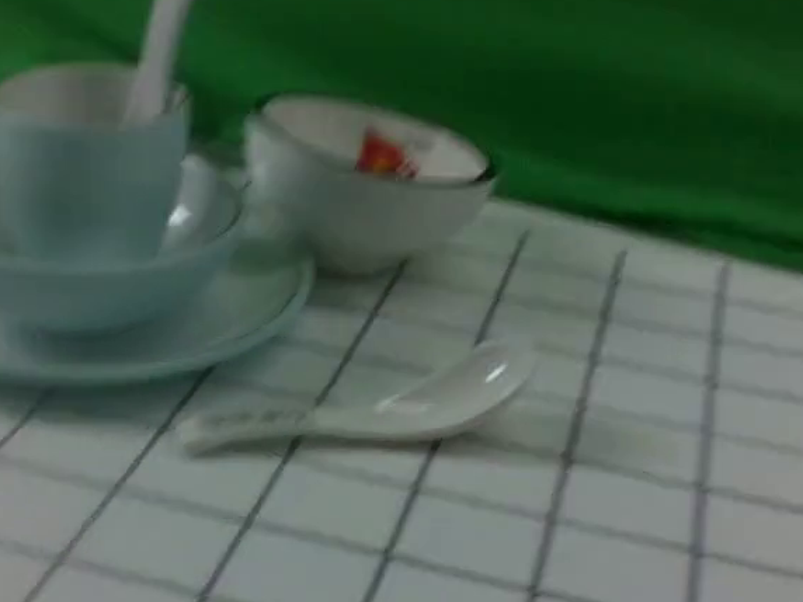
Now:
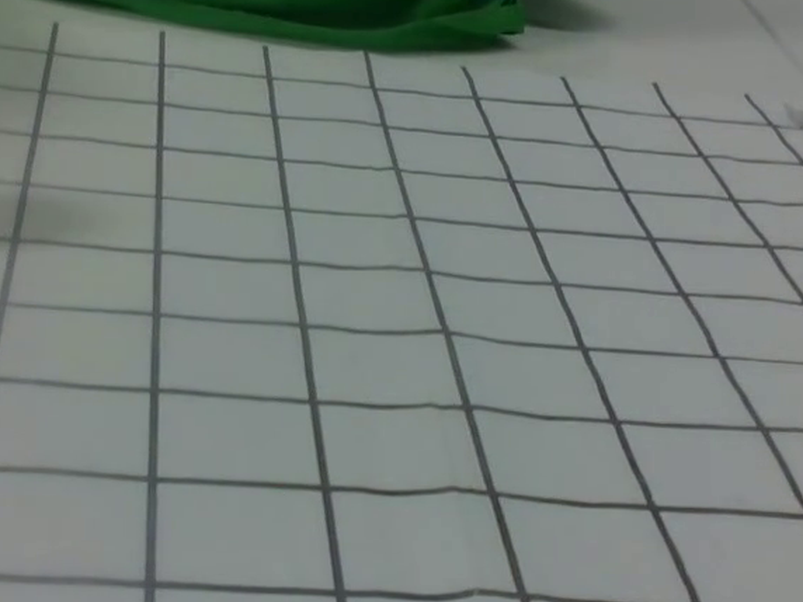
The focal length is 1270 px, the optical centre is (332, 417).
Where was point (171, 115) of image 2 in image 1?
[727, 352]
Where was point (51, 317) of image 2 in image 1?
[595, 541]
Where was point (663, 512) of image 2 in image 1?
out of view
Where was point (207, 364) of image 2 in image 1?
out of view
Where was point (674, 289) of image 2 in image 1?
out of view
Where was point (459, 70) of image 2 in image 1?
out of view
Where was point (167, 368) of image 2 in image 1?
out of view
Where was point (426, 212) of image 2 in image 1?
out of view
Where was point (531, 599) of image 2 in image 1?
out of view
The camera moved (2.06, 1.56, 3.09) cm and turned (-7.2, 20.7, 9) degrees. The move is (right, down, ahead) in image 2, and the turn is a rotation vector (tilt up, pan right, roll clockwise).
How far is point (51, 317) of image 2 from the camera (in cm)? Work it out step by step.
Match in image 1: (595, 541)
Lens distortion: small
With the camera's turn undone = (595, 541) rotated by (7.2, -20.7, -9) degrees = (135, 374)
Disparity in x = 135 - 51 = 84 px
Pixels from centre = 135 - 332 = -197 px
Depth = (focal length * move right - pixels from centre * move ahead) / disparity = (1270 * 2.06 - (-197) * 3.09) / 84 = (2616.2 - (-608.73)) / 84 = 3224.93 / 84 = 38.4 cm
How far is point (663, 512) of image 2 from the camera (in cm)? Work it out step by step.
Match in image 1: out of view, so can't triangulate
Depth by eye ~ 35.5 cm
